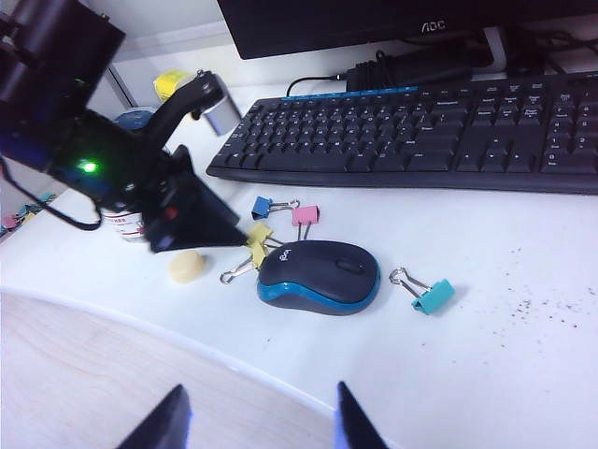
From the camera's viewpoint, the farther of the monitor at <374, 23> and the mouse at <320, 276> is the monitor.
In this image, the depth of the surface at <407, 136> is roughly 411 mm.
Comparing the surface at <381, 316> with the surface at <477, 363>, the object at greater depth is the surface at <381, 316>.
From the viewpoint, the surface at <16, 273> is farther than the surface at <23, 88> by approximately 254 mm.
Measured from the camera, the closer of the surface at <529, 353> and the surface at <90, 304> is the surface at <529, 353>.
